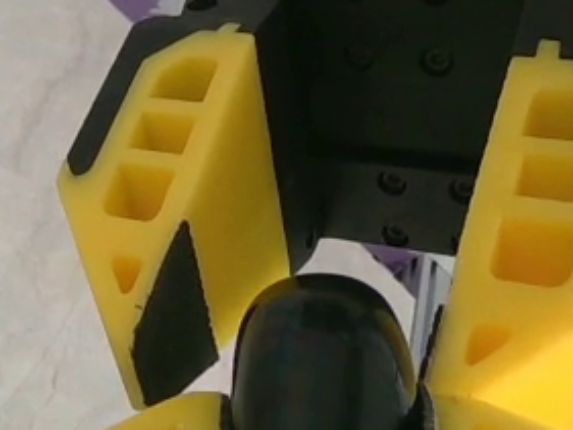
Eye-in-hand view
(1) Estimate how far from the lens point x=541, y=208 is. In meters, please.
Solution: Its depth is about 0.109 meters.
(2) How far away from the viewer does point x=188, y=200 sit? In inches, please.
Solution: Around 4.8 inches.
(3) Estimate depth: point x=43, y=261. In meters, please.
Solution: Close to 0.468 meters.
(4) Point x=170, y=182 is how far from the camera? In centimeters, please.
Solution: Depth: 12.9 centimeters.
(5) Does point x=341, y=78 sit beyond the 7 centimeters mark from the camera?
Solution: Yes.
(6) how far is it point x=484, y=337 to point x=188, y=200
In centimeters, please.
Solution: That's roughly 4.8 centimeters.
